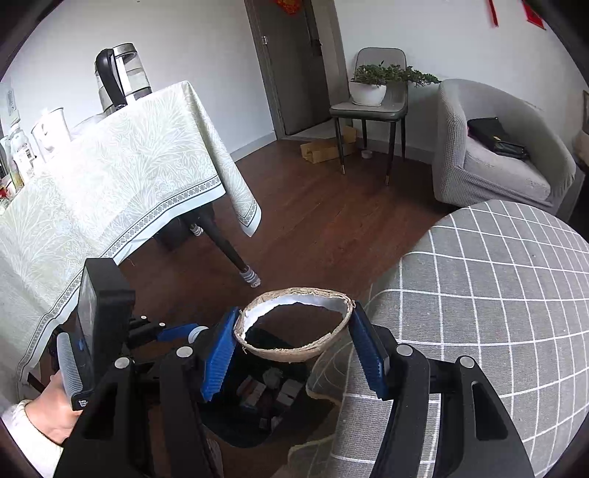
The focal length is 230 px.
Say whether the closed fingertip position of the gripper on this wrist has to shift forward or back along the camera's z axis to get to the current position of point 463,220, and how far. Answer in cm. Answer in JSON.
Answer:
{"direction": "forward", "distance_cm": 6.5}

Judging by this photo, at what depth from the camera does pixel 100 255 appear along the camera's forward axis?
0.338m

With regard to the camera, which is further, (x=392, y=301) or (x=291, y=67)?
(x=291, y=67)

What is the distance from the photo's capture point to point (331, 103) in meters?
2.379

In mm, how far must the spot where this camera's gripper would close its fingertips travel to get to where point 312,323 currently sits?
616

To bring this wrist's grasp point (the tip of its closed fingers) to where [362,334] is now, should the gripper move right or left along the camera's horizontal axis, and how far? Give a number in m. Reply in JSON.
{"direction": "right", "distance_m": 0.030}

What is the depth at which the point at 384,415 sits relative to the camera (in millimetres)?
97

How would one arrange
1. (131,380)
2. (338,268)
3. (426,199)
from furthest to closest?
1. (426,199)
2. (338,268)
3. (131,380)

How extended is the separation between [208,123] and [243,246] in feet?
2.209

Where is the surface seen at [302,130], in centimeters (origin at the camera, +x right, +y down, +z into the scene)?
(9.7, -129.8, 226.5)

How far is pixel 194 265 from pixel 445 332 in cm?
105.0

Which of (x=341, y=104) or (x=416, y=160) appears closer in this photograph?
(x=341, y=104)

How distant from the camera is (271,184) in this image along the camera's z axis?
142.1 cm

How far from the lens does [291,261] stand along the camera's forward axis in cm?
91.3

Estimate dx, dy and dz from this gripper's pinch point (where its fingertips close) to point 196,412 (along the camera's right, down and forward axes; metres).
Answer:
(-0.031, 0.013, -0.079)

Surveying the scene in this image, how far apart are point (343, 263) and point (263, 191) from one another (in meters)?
0.760

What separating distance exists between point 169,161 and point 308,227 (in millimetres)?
730

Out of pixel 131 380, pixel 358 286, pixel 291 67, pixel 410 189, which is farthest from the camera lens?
pixel 291 67

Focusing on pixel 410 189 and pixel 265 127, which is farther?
pixel 265 127

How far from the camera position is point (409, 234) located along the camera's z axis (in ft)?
2.937

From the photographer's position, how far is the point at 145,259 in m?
1.122

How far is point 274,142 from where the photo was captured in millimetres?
2108

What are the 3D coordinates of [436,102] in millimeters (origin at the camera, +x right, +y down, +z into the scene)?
(893, -916, 984)

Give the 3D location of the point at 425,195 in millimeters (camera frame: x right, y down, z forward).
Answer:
(719, -285, 1066)

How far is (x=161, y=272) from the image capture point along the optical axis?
1.008 meters

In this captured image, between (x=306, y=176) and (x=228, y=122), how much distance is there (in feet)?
3.126

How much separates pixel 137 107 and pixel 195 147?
0.161 meters
